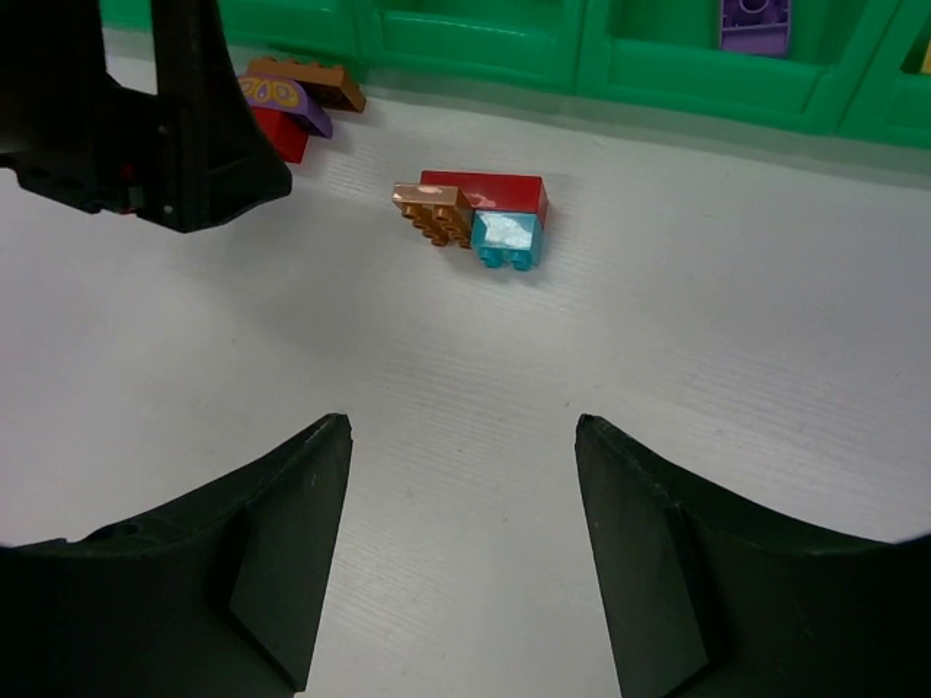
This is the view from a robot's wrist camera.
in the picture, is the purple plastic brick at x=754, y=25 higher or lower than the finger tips Higher.
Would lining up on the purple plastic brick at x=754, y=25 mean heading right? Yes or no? Yes.
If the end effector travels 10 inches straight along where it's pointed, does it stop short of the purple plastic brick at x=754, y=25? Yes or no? No.
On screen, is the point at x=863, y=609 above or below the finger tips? Below.
